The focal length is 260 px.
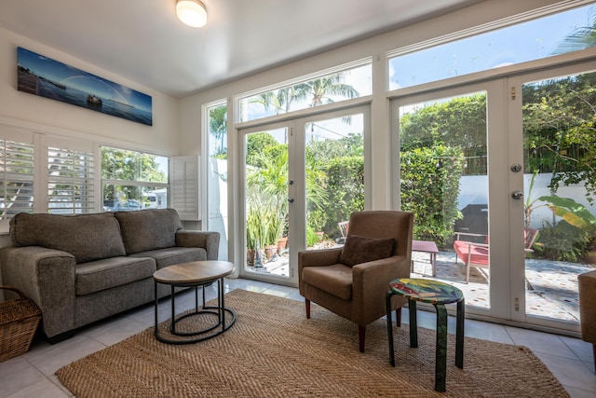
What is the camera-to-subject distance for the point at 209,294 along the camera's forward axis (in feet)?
9.16

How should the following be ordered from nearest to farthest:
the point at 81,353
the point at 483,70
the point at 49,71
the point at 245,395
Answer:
the point at 245,395, the point at 81,353, the point at 483,70, the point at 49,71

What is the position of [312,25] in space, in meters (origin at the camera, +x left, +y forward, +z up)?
(-0.13, 2.33, 1.58)

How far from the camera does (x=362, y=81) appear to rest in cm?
266

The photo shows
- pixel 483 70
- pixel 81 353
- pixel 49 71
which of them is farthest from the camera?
pixel 49 71

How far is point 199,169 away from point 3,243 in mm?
2030

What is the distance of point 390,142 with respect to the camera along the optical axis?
2490 millimetres

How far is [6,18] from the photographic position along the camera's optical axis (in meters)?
2.21

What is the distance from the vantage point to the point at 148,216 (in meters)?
3.03

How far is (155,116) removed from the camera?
3.65 m

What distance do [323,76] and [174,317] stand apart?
2772 millimetres

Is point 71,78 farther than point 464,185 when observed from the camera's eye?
Yes

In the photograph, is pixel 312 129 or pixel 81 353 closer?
pixel 81 353

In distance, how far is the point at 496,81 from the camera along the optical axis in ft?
6.82

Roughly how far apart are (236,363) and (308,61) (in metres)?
2.92

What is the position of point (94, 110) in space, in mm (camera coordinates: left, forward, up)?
(2367, 2969, 1029)

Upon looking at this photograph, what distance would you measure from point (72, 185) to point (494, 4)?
4334 millimetres

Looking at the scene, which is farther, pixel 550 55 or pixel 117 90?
pixel 117 90

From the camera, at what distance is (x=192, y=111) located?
151 inches

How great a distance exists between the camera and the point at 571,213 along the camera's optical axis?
1896 mm

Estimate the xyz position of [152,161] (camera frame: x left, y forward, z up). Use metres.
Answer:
(2.09, 3.65, 0.53)

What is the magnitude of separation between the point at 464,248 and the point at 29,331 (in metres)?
3.32

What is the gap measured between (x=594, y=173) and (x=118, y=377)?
337 centimetres
